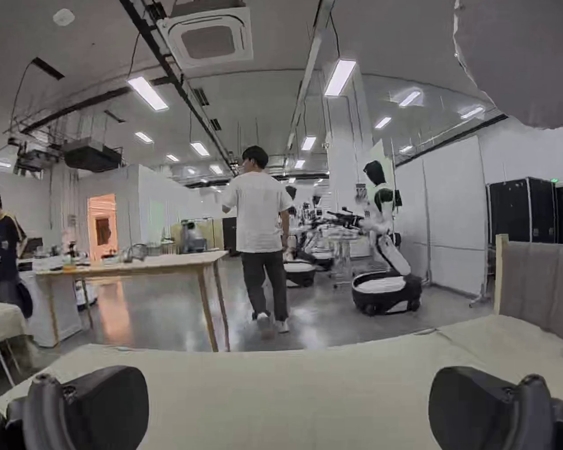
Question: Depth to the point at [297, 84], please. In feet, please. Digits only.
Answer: 21.1

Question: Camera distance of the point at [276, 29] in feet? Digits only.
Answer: 14.1

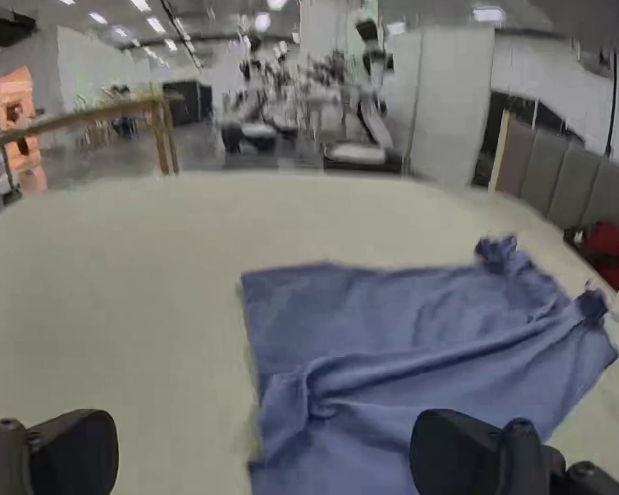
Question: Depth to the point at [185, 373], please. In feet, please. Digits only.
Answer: 0.7

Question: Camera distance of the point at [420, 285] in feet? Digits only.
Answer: 1.3

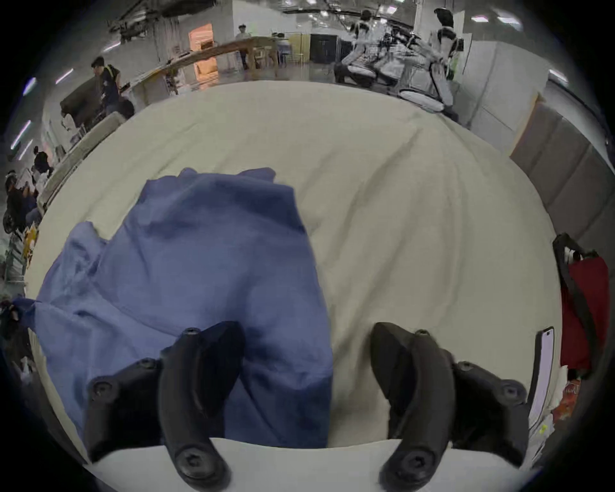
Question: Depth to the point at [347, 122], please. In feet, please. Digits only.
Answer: 0.8

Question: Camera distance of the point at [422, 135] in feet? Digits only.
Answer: 0.9

